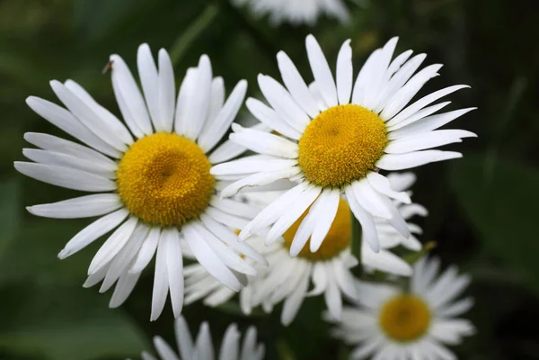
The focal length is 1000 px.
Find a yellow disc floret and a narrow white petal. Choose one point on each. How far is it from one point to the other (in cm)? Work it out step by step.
Yellow disc floret: at (165, 179), depth ≈ 19.9 cm
Narrow white petal: at (66, 177), depth ≈ 19.2 cm
Offset across the image ≈ 1.9 cm
Depth offset = 19.9 - 19.2 = 0.7 cm
Total distance = √(offset across the image² + depth offset²) = √(1.9² + 0.7²) = 2.0 cm
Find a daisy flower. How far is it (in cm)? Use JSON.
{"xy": [144, 176], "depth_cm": 19.9}
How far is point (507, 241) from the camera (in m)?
0.28
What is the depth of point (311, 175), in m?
0.19
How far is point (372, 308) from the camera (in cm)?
27.0
